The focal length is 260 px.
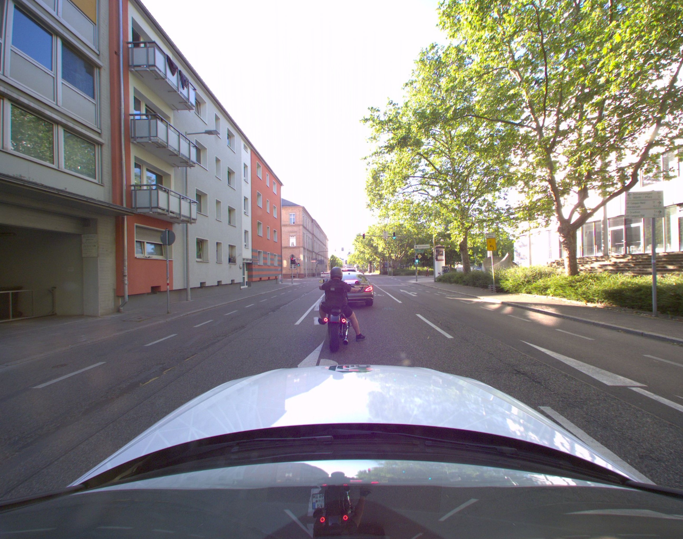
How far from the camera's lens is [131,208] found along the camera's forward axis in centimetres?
996

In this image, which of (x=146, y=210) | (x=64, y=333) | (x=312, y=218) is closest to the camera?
(x=64, y=333)

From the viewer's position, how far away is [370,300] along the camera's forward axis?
413 inches

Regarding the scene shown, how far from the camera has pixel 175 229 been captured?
12539mm

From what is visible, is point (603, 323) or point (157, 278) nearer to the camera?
point (603, 323)

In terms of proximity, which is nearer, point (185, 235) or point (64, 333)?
point (64, 333)

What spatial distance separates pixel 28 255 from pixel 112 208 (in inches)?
159

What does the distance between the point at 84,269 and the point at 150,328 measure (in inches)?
158

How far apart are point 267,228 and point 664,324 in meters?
26.4

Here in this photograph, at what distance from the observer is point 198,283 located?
46.8 ft

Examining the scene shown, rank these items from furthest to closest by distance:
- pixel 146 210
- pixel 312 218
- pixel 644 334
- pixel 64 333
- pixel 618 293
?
pixel 312 218 → pixel 146 210 → pixel 618 293 → pixel 64 333 → pixel 644 334

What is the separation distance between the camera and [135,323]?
8182 mm

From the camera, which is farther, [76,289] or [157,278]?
[157,278]

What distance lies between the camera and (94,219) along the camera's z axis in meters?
8.82

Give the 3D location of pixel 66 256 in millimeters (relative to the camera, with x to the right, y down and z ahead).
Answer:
(-9905, -404, 9058)

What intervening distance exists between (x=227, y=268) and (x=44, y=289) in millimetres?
9287

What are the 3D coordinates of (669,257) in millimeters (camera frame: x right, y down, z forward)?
(17145, -530, 13536)

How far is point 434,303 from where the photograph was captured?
36.4 feet

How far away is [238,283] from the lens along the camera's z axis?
19.8 m

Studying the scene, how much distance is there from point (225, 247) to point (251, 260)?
13.2 ft

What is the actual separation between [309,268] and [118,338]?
49.2 m

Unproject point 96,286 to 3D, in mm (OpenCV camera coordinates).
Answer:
(-8673, 629, 8882)

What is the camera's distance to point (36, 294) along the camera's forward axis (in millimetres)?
8547
